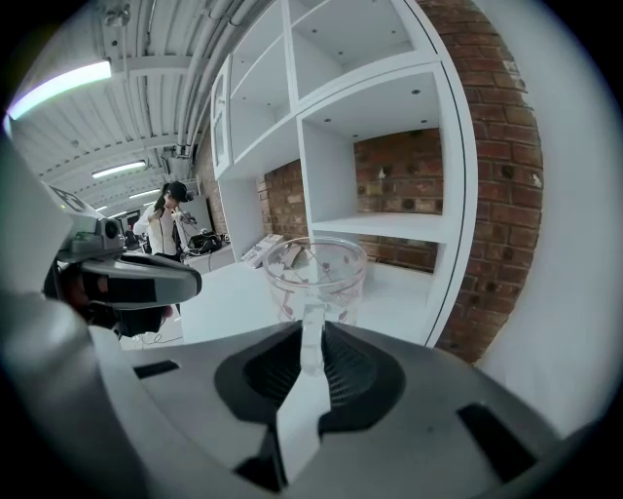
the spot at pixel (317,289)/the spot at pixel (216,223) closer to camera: spot at pixel (317,289)
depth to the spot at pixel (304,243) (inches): 5.9
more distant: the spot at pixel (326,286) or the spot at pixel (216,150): spot at pixel (216,150)
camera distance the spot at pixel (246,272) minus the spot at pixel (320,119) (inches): 18.8
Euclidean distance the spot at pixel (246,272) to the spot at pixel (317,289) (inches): 28.9
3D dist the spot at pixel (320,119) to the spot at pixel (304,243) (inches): 11.7
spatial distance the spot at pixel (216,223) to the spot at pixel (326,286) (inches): 115.9
